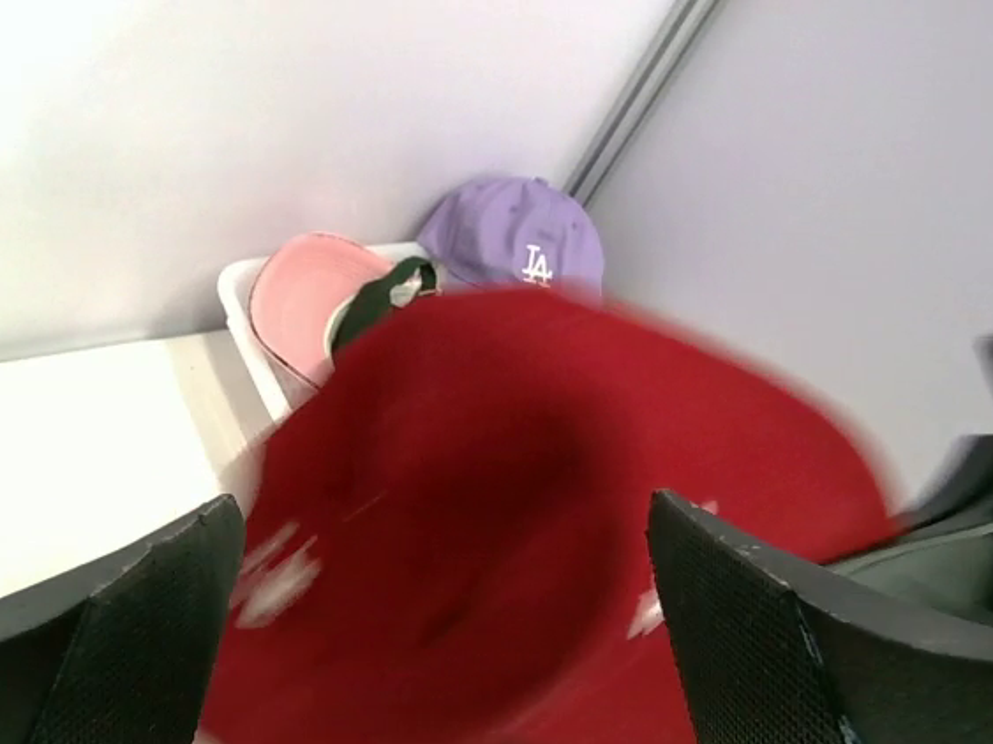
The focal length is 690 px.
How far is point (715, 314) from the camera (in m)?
0.75
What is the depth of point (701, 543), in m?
0.12
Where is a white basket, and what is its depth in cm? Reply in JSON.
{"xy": [240, 298], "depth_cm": 59.4}
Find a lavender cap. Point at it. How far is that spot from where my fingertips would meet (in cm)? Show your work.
Where the fingertips would meet: pixel (441, 510), depth ≈ 14.9 cm
Lavender cap: pixel (515, 247), depth ≈ 67.8 cm
Forward = object depth - fingertip depth = 67.8 - 14.9 = 52.9 cm
Right of the fingertips ≈ 6.6 cm
Down from the fingertips ≈ -19.6 cm
Total distance = √(forward² + right² + down²) = √(52.9² + 6.6² + (-19.6)²) = 56.8 cm
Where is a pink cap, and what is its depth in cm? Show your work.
Pixel: (313, 300)
Edge pixels: (262, 268), (338, 316)
Apparent size = √((338 - 262)² + (316 - 268)²) = 90 px
Actual size ≈ 8.1 cm
Depth = focal length · actual size / apparent size = 690 · 8.1 / 90 = 62.1 cm
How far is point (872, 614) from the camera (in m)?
0.08
